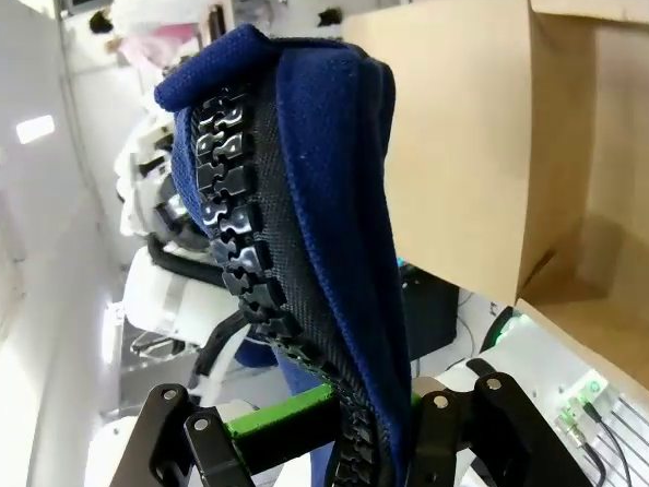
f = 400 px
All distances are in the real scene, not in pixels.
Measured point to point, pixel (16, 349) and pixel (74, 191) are 260.9 centimeters apart.
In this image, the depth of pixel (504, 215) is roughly 27.9 centimeters.
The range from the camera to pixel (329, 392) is 11.3 centimeters.
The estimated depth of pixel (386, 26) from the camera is 30.7 centimeters.
